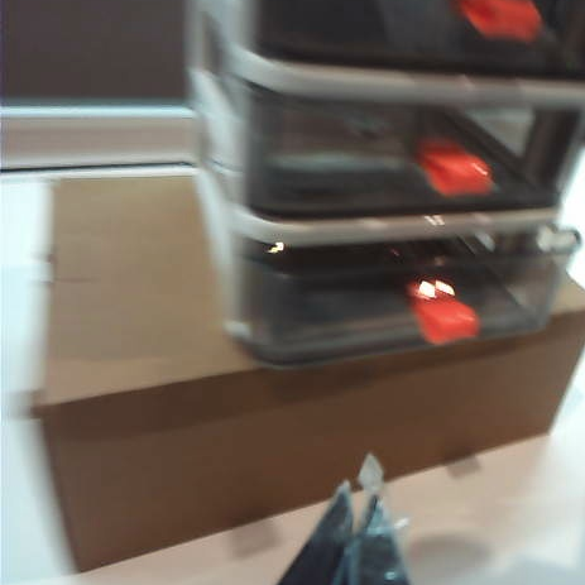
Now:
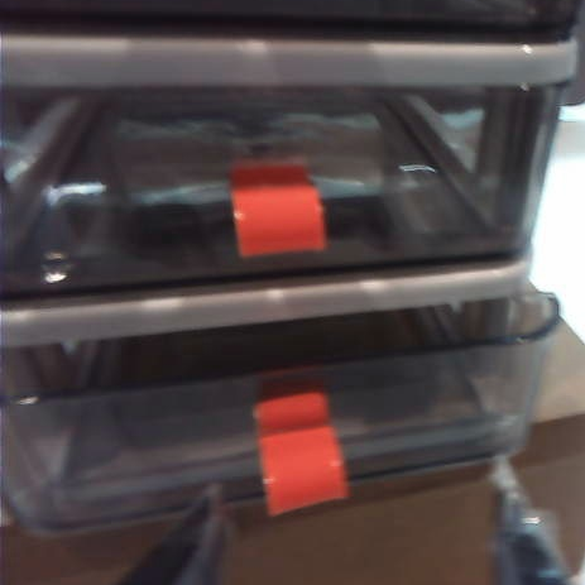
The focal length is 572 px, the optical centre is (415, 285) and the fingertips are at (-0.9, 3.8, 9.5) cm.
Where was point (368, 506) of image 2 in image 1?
[442, 367]
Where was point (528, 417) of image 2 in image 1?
[547, 310]
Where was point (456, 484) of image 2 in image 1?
[494, 355]
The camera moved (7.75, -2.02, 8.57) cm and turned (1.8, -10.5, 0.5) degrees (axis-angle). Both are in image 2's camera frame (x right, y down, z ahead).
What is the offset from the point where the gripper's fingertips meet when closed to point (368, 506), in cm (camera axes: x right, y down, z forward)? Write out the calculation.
Match in image 1: (442, 367)
Lens distortion: small
With the camera's turn undone = (442, 367) rotated by (-1.8, 10.5, -0.5) degrees = (550, 387)
Parallax in x = 550 - 368 = 182 px
Pixels from centre = 550 - 415 = 135 px
Depth = (focal length · move right - pixels from centre · move ahead) / parallax = (572 · 7.75 - 135 · 8.57) / 182 = (4433 - 1156.95) / 182 = 3276.05 / 182 = 18.0 cm
Right of the camera = (x - centre x) · depth / focal length = (368 - 415) · 18.0 / 572 = -1.5 cm
Down from the camera = (y - centre y) · depth / focal length = (506 - 285) · 18.0 / 572 = 7.0 cm
From the fingertips = (right, down, depth) - fingertips = (-1.5, 7.0, 18.0) - (-0.9, 3.8, 9.5) = (-0.6, 3.2, 8.5) cm
If I closed now, would that point be between the fingertips? no
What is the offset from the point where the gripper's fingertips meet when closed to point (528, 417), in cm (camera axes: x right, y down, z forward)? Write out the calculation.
Match in image 1: (547, 310)
Lens distortion: small
With the camera's turn undone = (547, 310) rotated by (-1.8, 10.5, -0.5) degrees = (664, 329)
Parallax in x = 664 - 528 = 136 px
Pixels from centre = 664 - 415 = 249 px
Depth = (focal length · move right - pixels from centre · move ahead) / parallax = (572 · 7.75 - 249 · 8.57) / 136 = (4433 - 2133.93) / 136 = 2299.07 / 136 = 16.9 cm
Right of the camera = (x - centre x) · depth / focal length = (528 - 415) · 16.9 / 572 = 3.3 cm
Down from the camera = (y - centre y) · depth / focal length = (417 - 285) · 16.9 / 572 = 3.9 cm
From the fingertips = (right, down, depth) - fingertips = (3.3, 3.9, 16.9) - (-0.9, 3.8, 9.5) = (4.2, 0.1, 7.4) cm
If I closed now, would that point be between the fingertips? no
